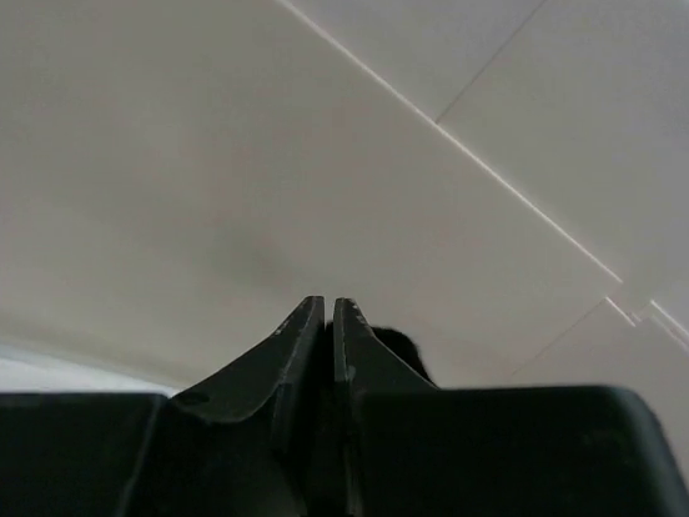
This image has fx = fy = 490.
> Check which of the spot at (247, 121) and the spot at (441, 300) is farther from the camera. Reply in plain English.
Of the spot at (247, 121) and the spot at (441, 300), the more distant from the viewpoint is the spot at (441, 300).
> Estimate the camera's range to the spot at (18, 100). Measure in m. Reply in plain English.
Seen from the camera, the spot at (18, 100) lies at a depth of 0.447 m.
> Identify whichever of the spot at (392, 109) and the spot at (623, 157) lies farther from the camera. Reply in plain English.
In this photo, of the spot at (392, 109) and the spot at (623, 157), the more distant one is the spot at (623, 157).
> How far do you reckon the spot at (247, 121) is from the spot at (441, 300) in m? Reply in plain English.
Between the spot at (247, 121) and the spot at (441, 300), the distance is 0.419 m.
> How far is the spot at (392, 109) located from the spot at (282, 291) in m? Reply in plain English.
The real-world distance between the spot at (392, 109) and the spot at (282, 291) is approximately 0.287 m.
